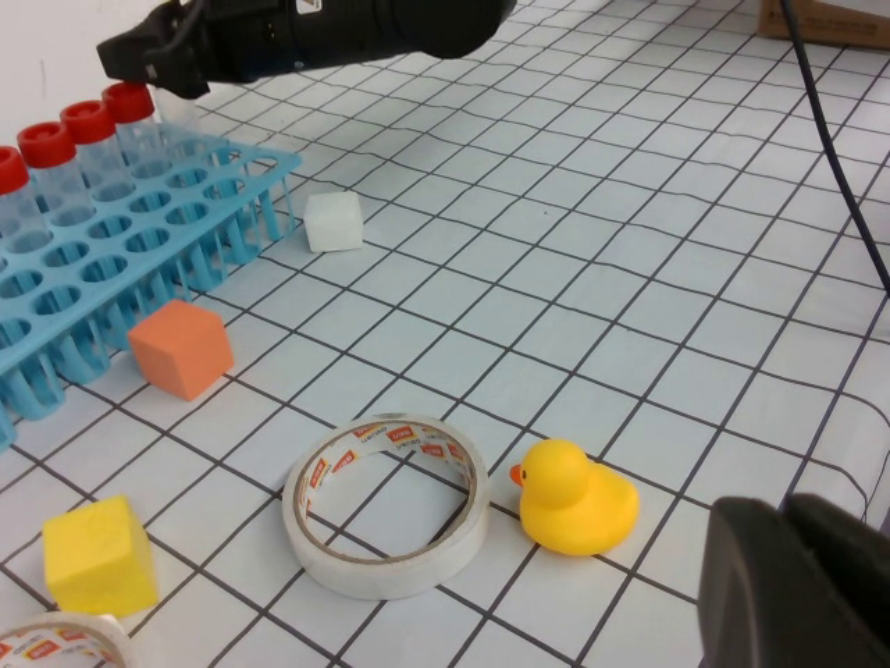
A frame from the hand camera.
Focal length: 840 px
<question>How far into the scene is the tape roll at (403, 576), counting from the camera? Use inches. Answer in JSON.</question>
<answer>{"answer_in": 13.7}</answer>
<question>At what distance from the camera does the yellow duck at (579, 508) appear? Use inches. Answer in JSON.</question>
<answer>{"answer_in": 14.1}</answer>
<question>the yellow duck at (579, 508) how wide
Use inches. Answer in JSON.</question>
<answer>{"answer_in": 2.1}</answer>
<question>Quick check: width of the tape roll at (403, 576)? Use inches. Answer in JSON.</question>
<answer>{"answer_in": 3.5}</answer>
